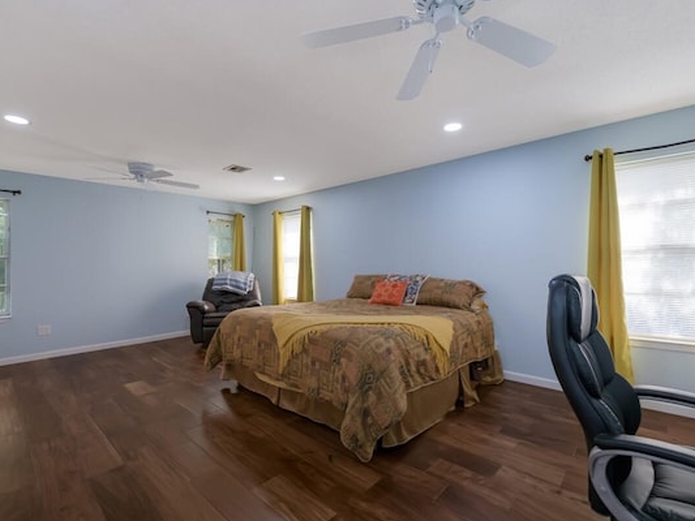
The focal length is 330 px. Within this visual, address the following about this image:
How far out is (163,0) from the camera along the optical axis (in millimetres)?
1490

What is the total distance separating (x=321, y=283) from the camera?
5233mm

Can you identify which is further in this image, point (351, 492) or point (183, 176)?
point (183, 176)

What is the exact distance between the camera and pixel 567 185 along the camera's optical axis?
3071 millimetres

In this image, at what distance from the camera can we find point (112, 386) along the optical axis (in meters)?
3.16

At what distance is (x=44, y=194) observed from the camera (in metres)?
4.23

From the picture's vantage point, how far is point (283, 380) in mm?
2493

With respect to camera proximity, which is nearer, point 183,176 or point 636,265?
point 636,265

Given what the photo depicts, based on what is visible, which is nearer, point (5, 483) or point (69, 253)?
point (5, 483)

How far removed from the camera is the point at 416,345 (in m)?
2.26

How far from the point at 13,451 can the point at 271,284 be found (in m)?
4.06

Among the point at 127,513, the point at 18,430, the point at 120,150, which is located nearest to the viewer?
the point at 127,513

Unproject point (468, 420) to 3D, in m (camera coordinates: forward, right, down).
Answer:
(2.49, 0.92, 1.21)

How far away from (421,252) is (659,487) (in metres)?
3.14

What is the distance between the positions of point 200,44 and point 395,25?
1094mm

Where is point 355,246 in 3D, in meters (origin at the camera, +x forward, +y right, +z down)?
(4.79, 0.11, -0.19)

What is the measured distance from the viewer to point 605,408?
3.42ft

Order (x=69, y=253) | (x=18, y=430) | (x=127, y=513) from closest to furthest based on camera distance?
(x=127, y=513), (x=18, y=430), (x=69, y=253)

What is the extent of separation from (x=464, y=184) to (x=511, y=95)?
4.53 feet

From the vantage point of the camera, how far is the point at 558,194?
312 centimetres

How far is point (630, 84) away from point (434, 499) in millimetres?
2852

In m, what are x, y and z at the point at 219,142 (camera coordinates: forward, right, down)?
(3.22, -1.24, -1.14)

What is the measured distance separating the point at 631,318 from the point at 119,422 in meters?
4.17
